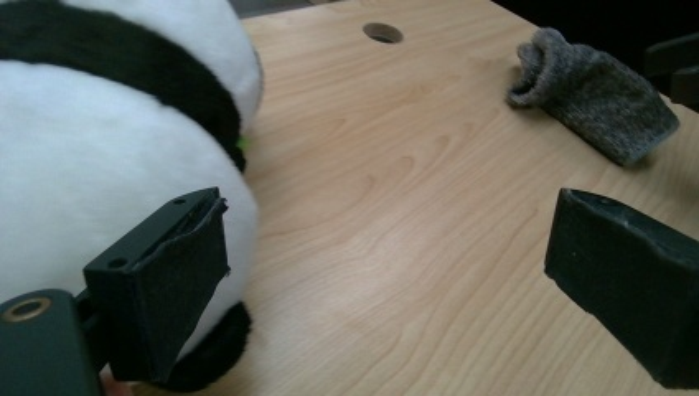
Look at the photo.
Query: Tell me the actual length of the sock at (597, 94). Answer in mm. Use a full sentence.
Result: Physically, the sock at (597, 94) is about 151 millimeters in length.
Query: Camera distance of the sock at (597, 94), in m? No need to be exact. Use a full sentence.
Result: Relative to the camera, the sock at (597, 94) sits at a depth of 0.34 meters.
